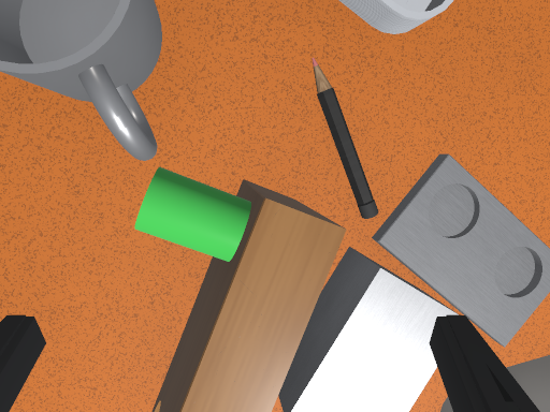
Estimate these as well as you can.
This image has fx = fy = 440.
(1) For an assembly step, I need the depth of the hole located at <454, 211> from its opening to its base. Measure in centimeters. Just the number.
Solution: 0.5
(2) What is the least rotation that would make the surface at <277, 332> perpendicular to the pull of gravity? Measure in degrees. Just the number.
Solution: 0
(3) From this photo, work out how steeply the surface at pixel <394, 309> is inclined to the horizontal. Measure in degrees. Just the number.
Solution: 0
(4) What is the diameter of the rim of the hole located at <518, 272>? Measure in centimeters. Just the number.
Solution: 3.2
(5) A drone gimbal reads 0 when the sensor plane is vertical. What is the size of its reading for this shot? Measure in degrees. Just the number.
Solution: 78
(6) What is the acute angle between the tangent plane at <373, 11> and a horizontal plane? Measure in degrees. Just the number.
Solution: 90
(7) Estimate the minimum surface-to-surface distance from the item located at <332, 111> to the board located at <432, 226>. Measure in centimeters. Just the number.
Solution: 0.9
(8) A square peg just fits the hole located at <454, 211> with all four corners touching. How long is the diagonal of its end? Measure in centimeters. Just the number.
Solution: 3.2
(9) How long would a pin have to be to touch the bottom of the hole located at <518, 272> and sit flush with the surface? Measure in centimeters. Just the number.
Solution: 0.6
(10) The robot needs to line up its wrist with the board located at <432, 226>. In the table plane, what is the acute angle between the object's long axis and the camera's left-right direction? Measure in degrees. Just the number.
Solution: 40
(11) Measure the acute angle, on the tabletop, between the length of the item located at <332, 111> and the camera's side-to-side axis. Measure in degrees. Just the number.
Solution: 68
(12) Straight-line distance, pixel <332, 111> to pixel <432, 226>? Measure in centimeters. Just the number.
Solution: 9.2
